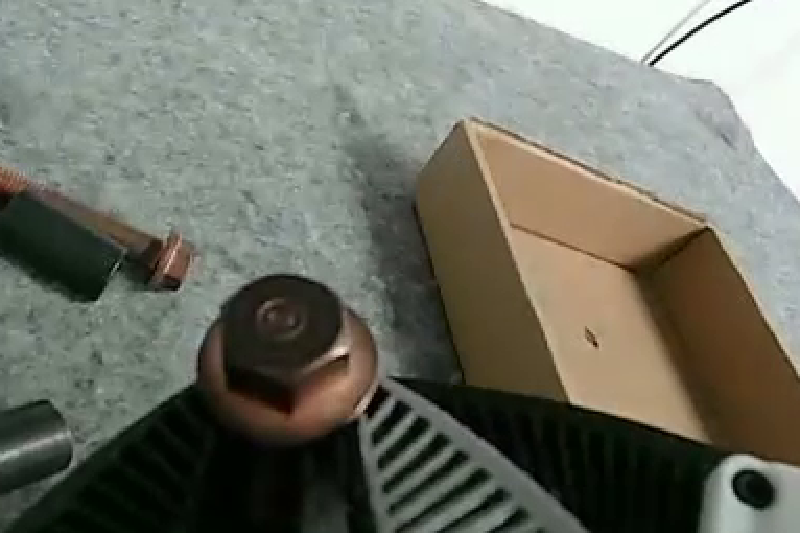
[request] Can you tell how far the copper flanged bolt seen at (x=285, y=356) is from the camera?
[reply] Somewhere near 11.3 cm.
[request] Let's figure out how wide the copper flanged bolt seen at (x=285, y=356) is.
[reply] Probably around 2.0 cm.
